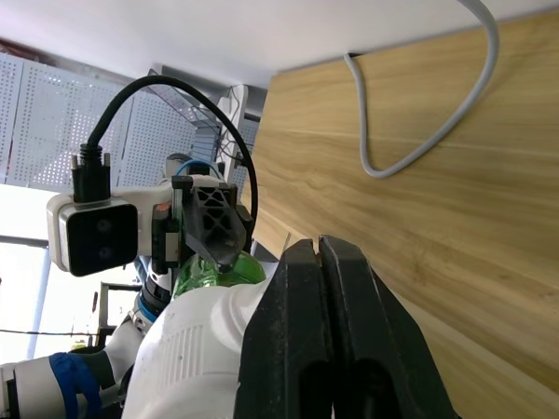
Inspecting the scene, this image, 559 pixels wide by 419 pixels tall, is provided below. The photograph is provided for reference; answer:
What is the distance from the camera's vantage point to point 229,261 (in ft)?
0.610

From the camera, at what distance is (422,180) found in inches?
12.98

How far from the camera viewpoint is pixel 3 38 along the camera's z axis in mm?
1205

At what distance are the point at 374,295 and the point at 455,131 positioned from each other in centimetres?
28.3

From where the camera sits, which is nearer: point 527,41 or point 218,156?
point 527,41

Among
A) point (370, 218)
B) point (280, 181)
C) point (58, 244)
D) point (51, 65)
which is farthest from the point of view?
point (51, 65)

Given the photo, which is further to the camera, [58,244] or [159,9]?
[159,9]

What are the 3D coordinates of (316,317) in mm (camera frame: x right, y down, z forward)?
(7, 19, 64)

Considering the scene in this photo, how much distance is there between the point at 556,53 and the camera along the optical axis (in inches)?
9.44

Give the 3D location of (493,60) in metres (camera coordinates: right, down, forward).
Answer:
(0.153, -0.107, 0.255)

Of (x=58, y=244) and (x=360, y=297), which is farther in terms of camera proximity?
(x=58, y=244)

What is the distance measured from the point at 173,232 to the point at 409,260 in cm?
20.8

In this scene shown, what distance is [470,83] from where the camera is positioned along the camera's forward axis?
0.978ft

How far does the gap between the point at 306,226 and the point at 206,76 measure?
2.006 feet

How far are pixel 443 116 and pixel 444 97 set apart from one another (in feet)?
0.060

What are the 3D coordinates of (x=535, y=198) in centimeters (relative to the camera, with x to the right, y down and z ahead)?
(17.2, -0.7, 23.9)

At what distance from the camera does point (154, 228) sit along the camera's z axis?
9.53 inches

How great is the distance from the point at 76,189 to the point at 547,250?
293mm

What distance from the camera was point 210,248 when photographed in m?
0.193

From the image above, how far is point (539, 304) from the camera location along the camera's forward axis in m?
0.226

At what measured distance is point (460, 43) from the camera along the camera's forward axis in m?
0.313

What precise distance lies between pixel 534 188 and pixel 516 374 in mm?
124

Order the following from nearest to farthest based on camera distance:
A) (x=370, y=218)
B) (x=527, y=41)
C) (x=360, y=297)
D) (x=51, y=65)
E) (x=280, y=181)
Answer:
(x=360, y=297)
(x=527, y=41)
(x=370, y=218)
(x=280, y=181)
(x=51, y=65)
